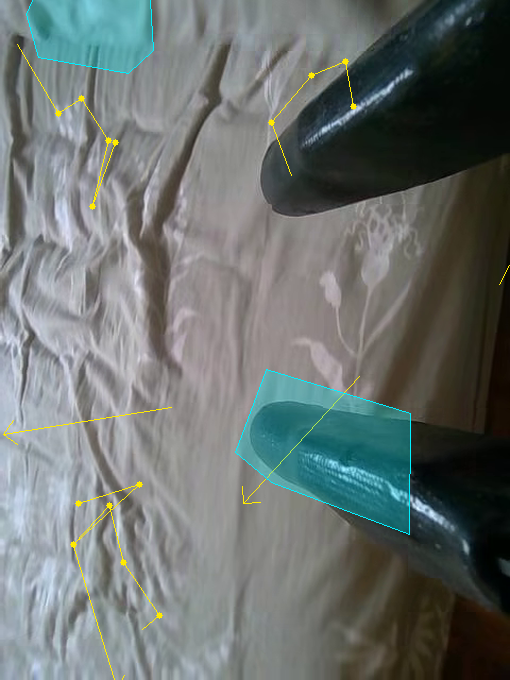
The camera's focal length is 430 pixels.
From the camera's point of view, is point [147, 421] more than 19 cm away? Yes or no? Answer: yes
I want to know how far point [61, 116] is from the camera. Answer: approx. 55.6 cm
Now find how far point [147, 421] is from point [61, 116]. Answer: approx. 42.0 cm
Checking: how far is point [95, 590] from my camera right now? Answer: approx. 51.5 cm
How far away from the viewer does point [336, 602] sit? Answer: approx. 35.4 cm
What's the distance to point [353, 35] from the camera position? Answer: approx. 33.2 cm
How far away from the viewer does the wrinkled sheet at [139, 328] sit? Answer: approx. 46.3 cm
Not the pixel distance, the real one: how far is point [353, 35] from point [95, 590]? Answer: approx. 63.5 cm
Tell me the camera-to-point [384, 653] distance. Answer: approx. 35.7 cm
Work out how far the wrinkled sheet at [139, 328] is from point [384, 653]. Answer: approx. 37.7 cm
